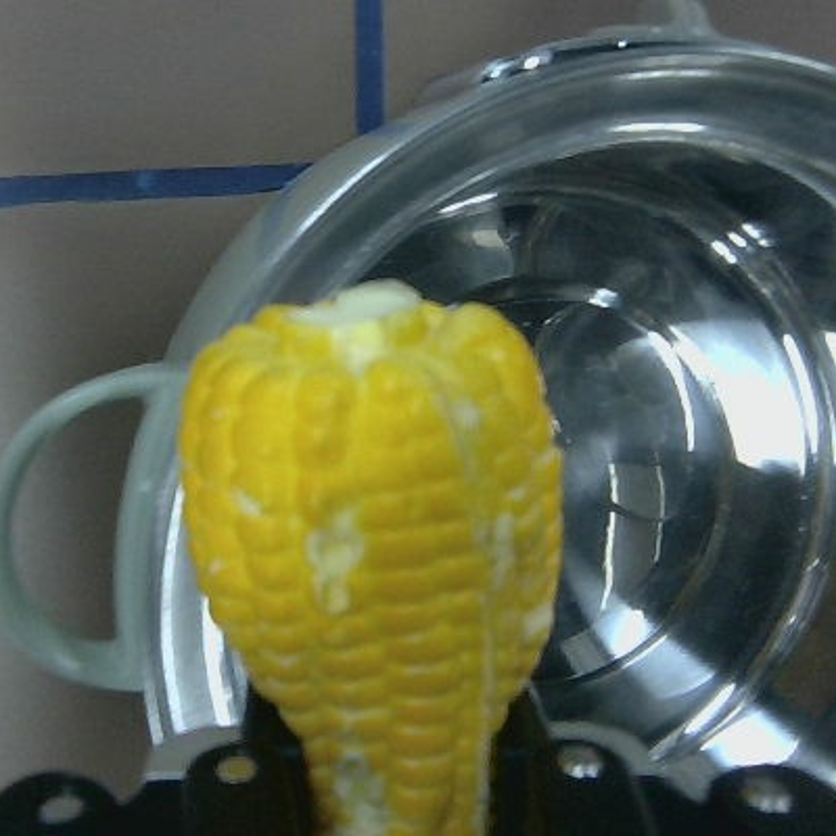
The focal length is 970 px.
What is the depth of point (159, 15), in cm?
31.7
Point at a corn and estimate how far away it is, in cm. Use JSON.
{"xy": [373, 460], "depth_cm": 11.1}
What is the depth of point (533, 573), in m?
0.12
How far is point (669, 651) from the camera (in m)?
0.31
